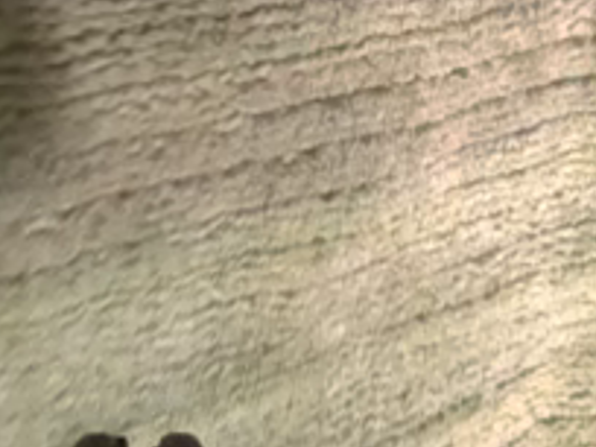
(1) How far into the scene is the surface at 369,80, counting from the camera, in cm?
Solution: 15.0 centimeters.
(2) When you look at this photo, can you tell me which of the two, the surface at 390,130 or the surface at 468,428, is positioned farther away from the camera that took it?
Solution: The surface at 468,428.
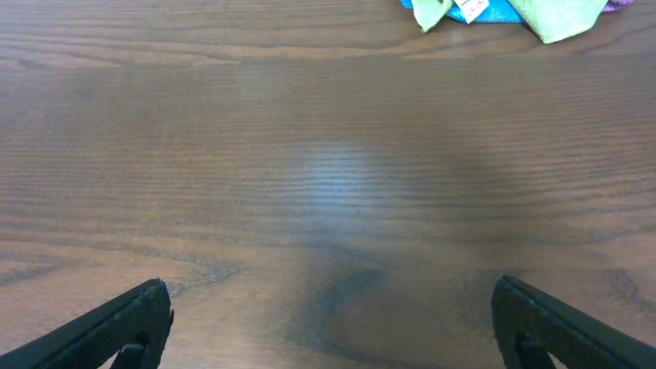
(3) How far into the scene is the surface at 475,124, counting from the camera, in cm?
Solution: 23.7 centimeters.
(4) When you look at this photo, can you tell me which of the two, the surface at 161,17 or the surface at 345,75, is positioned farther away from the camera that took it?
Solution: The surface at 161,17.
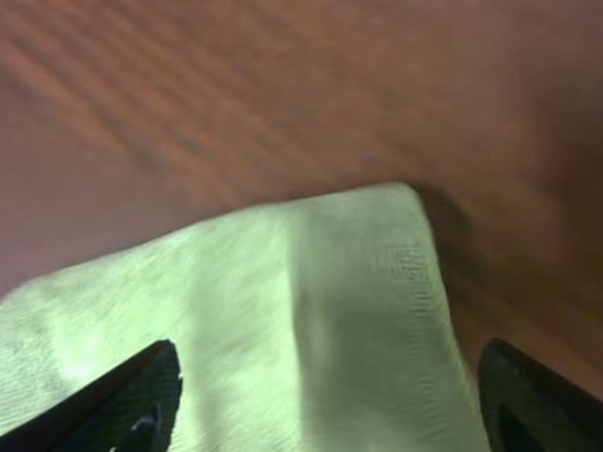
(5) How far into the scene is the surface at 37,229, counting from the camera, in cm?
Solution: 20.6 centimeters.
